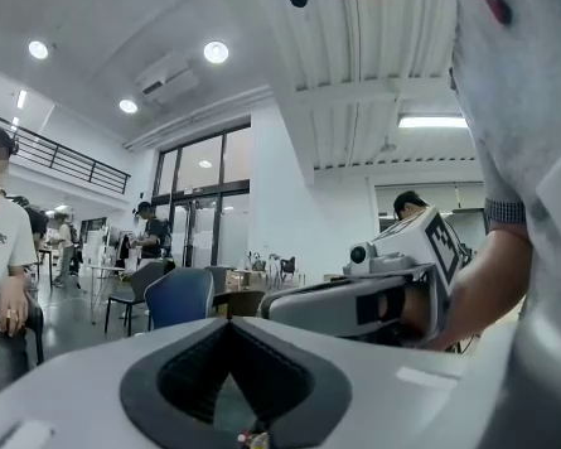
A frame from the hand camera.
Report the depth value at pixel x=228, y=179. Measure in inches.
Depth: 182.3 inches.
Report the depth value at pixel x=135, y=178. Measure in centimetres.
Depth: 503.3 centimetres.
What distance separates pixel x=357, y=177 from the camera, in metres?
It's roughly 3.673 metres from the lens.
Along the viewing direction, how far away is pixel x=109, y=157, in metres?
Close to 4.351 metres.
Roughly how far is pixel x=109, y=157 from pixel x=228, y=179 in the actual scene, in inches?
Around 169.4 inches, point to point.
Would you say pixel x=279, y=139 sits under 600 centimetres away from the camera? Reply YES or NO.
YES.
